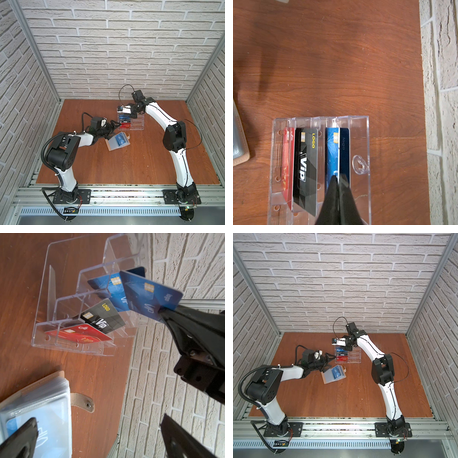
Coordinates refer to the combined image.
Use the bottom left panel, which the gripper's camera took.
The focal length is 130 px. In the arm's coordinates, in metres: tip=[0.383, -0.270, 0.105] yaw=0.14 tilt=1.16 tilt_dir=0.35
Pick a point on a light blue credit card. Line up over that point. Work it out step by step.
Light blue credit card: pixel (49, 426)
Going straight down, the gripper lands at: (38, 397)
Gap right in the picture ≈ 0.003 m
Gap up in the picture ≈ -0.032 m
Picture right, in the arm's axes = (cos(yaw), sin(yaw)) = (cos(0.14), sin(0.14)) = (0.990, 0.140)
Picture up, in the arm's axes = (-sin(yaw), cos(yaw)) = (-0.140, 0.990)
Move = gap right × picture right + gap up × picture up = 0.003 × (0.990, 0.140) + (-0.032) × (-0.140, 0.990) = (0.007, -0.031) m
Target = tip + move = (0.383, -0.270) + (0.007, -0.031) = (0.390, -0.301) m
Length of the move = √(0.007² + (-0.031)²) = 0.032 m
Lined up before moving (within 0.02 m)? 0.032 ≥ 0.02, so no
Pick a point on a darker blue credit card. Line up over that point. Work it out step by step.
Darker blue credit card: pixel (151, 295)
Going straight down, the gripper lands at: (38, 397)
Gap right in the picture ≈ 0.078 m
Gap up in the picture ≈ 0.089 m
Picture right, in the arm's axes = (cos(yaw), sin(yaw)) = (cos(0.14), sin(0.14)) = (0.990, 0.140)
Picture up, in the arm's axes = (-sin(yaw), cos(yaw)) = (-0.140, 0.990)
Move = gap right × picture right + gap up × picture up = 0.078 × (0.990, 0.140) + 0.089 × (-0.140, 0.990) = (0.065, 0.099) m
Target = tip + move = (0.383, -0.270) + (0.065, 0.099) = (0.448, -0.171) m
Length of the move = √(0.065² + 0.099²) = 0.118 m
Lined up before moving (within 0.02 m)? 0.118 ≥ 0.02, so no
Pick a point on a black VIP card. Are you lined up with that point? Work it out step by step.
Black VIP card: pixel (104, 318)
Going straight down, the gripper lands at: (38, 397)
Gap right in the picture ≈ 0.070 m
Gap up in the picture ≈ 0.066 m
Picture right, in the arm's axes = (cos(yaw), sin(yaw)) = (cos(0.14), sin(0.14)) = (0.990, 0.140)
Picture up, in the arm's axes = (-sin(yaw), cos(yaw)) = (-0.140, 0.990)
Move = gap right × picture right + gap up × picture up = 0.070 × (0.990, 0.140) + 0.066 × (-0.140, 0.990) = (0.060, 0.075) m
Target = tip + move = (0.383, -0.270) + (0.060, 0.075) = (0.443, -0.195) m
Length of the move = √(0.060² + 0.075²) = 0.096 m
Lined up (within 0.02 m)? 0.096 ≥ 0.02, so no
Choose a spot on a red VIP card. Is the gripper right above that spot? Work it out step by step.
Red VIP card: pixel (79, 332)
Going straight down, the gripper lands at: (38, 397)
Gap right in the picture ≈ 0.055 m
Gap up in the picture ≈ 0.052 m
Picture right, in the arm's axes = (cos(yaw), sin(yaw)) = (cos(0.14), sin(0.14)) = (0.990, 0.140)
Picture up, in the arm's axes = (-sin(yaw), cos(yaw)) = (-0.140, 0.990)
Move = gap right × picture right + gap up × picture up = 0.055 × (0.990, 0.140) + 0.052 × (-0.140, 0.990) = (0.047, 0.059) m
Target = tip + move = (0.383, -0.270) + (0.047, 0.059) = (0.430, -0.211) m
Length of the move = √(0.047² + 0.059²) = 0.075 m
Lined up (within 0.02 m)? 0.075 ≥ 0.02, so no
